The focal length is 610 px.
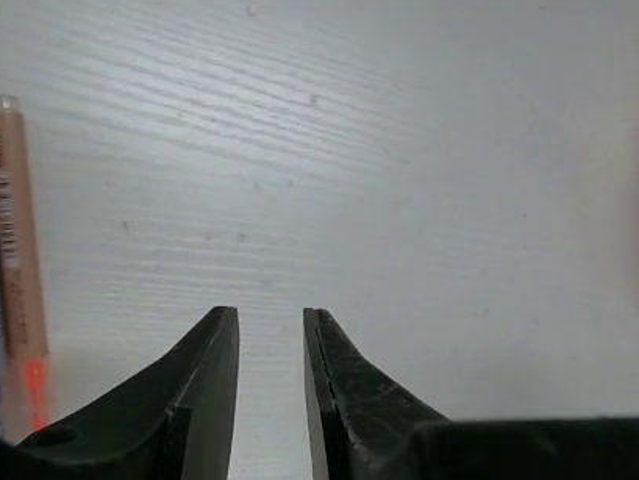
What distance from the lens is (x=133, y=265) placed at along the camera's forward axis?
0.209 meters

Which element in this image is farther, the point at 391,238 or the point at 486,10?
the point at 486,10

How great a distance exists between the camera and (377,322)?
0.854ft

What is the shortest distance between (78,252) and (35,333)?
30mm

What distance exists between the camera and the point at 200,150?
0.724ft

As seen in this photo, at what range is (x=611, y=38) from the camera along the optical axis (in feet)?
1.097

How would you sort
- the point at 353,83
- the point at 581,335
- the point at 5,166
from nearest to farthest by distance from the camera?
the point at 5,166 → the point at 353,83 → the point at 581,335

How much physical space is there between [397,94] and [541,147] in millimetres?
90

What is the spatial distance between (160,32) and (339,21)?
7.5cm

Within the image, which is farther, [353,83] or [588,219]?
[588,219]

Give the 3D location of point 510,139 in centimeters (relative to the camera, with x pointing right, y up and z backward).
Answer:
(9.1, 4.8, -29.7)

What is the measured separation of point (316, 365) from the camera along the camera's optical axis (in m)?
0.105

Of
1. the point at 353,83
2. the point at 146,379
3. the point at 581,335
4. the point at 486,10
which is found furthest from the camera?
the point at 581,335

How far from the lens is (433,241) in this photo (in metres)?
0.274

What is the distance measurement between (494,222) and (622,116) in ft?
0.367

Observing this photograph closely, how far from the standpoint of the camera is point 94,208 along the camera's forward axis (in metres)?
0.202

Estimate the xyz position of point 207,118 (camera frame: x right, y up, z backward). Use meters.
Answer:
(-0.041, 0.044, -0.222)

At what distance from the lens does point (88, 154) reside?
20.1 cm

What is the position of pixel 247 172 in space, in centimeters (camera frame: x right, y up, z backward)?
(-2.7, 2.5, -23.0)

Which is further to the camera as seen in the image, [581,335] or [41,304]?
[581,335]

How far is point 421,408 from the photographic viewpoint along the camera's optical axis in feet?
0.281

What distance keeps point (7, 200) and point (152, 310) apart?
60mm

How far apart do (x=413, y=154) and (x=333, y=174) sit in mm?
42
